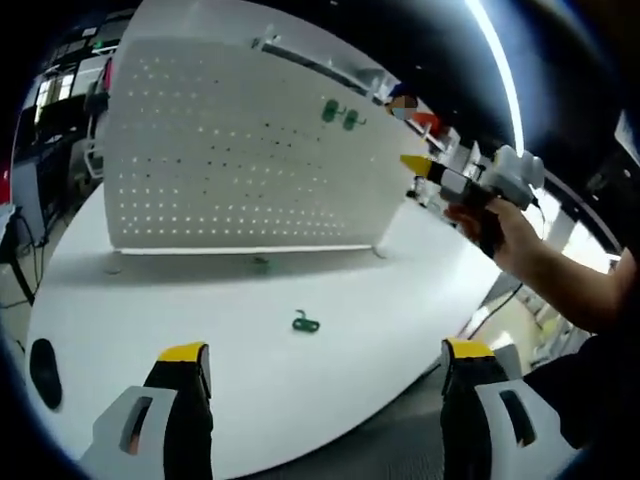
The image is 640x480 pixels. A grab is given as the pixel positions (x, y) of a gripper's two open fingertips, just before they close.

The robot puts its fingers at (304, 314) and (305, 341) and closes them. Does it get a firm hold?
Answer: Yes

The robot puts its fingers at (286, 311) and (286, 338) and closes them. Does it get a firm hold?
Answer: No

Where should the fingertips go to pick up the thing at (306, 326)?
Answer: [[300, 314], [308, 341]]

